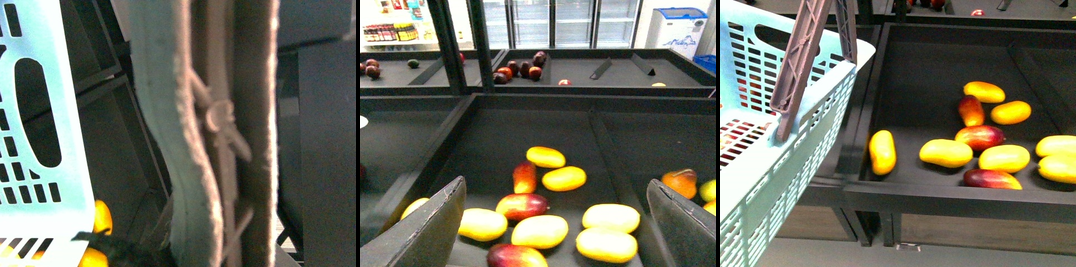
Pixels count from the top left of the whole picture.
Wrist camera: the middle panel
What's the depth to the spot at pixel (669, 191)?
About 0.088 meters

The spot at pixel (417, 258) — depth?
About 0.067 meters

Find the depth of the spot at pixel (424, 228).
About 0.069 meters

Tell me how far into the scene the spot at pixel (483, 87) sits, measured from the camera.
About 0.982 meters

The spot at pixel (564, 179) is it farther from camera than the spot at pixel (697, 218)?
Yes

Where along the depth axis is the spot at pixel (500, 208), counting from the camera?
About 0.494 meters

